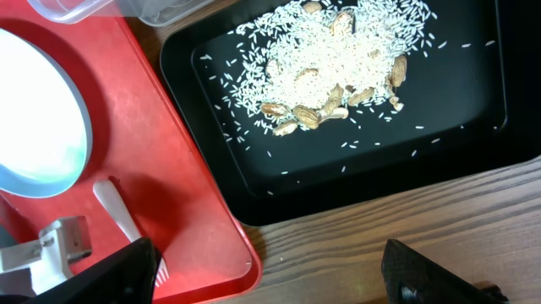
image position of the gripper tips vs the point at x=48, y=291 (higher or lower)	higher
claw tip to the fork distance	291mm
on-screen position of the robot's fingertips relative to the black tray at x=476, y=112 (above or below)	below
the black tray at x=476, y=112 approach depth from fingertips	160mm
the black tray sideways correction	181mm right
